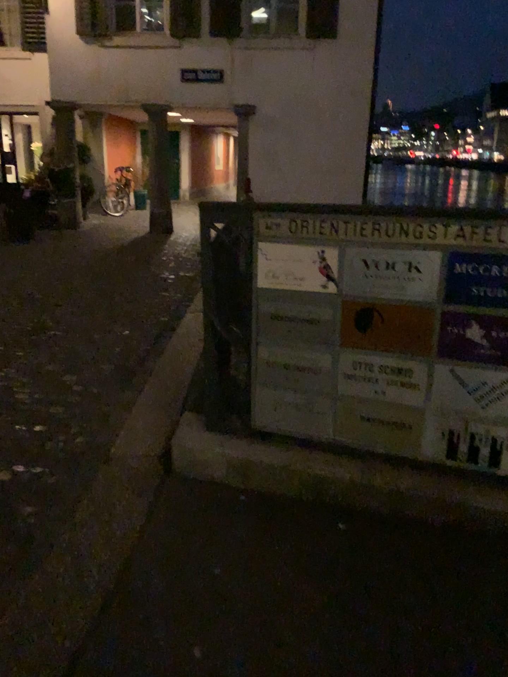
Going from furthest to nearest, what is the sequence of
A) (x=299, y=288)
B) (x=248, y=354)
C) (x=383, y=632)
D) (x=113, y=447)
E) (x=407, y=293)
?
(x=113, y=447) > (x=248, y=354) > (x=299, y=288) > (x=407, y=293) > (x=383, y=632)

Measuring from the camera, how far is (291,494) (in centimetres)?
227

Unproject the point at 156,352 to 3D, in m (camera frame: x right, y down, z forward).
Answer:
(-0.76, 0.16, 4.40)

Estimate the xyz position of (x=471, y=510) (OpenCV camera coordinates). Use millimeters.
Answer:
(800, 658, 2059)

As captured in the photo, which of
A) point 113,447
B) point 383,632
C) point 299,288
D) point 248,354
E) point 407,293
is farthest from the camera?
point 113,447

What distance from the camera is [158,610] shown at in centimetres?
174

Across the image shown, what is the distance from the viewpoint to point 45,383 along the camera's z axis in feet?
12.0

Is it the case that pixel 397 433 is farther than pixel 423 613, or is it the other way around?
pixel 397 433

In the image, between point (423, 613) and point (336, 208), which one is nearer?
point (423, 613)

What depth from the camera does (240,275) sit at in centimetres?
296

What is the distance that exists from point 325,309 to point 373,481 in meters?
0.69

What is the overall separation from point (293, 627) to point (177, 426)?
1213mm

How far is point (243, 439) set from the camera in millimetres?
2447

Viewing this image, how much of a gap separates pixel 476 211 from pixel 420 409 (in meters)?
0.74

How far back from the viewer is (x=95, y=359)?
4.16 metres

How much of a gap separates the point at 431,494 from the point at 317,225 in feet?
3.58

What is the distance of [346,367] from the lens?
2170mm

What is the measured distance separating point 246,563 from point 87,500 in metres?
0.80

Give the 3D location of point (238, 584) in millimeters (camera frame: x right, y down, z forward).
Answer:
(-49, 832, 1843)

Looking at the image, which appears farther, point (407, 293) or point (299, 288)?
point (299, 288)

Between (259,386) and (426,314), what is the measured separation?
738 millimetres

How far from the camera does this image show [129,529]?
2.19 metres

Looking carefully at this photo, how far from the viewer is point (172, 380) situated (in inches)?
144
